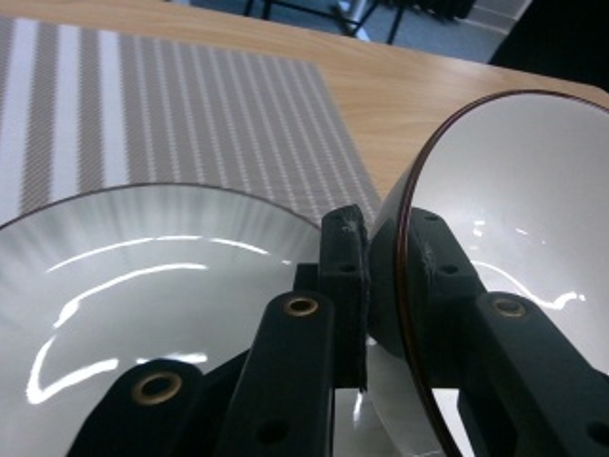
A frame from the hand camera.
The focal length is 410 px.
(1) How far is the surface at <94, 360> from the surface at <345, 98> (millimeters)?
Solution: 261
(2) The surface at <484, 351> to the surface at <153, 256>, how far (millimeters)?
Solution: 162
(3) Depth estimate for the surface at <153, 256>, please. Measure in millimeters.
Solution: 193
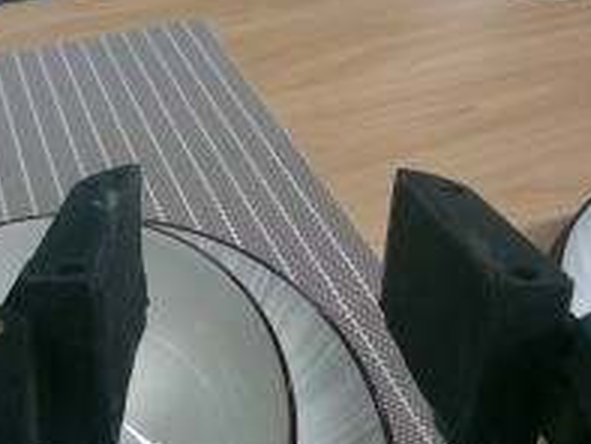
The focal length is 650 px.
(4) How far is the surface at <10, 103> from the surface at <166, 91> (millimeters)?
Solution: 82
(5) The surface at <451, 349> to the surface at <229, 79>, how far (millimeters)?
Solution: 290
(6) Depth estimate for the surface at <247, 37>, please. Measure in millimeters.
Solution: 386
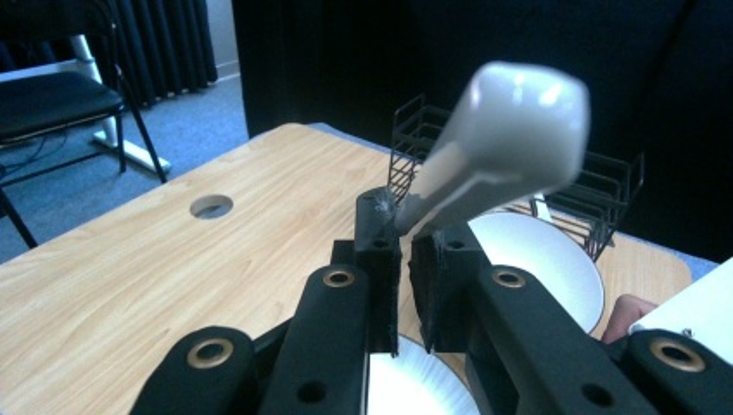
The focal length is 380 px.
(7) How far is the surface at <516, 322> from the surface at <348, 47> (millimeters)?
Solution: 1506
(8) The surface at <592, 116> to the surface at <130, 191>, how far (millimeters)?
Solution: 1636
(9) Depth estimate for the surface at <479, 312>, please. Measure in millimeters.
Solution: 72
